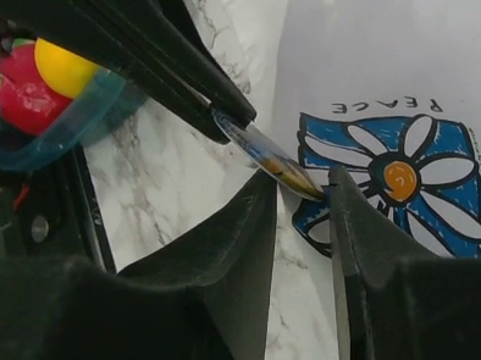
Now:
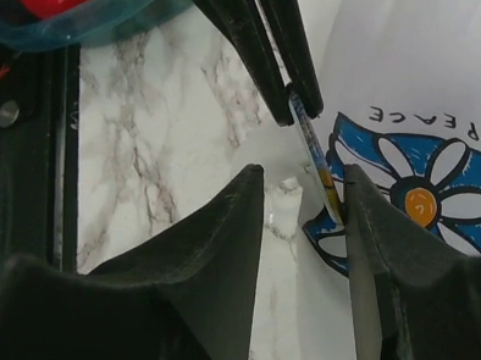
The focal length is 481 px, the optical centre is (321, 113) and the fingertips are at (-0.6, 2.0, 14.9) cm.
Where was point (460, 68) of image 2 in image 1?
[412, 56]
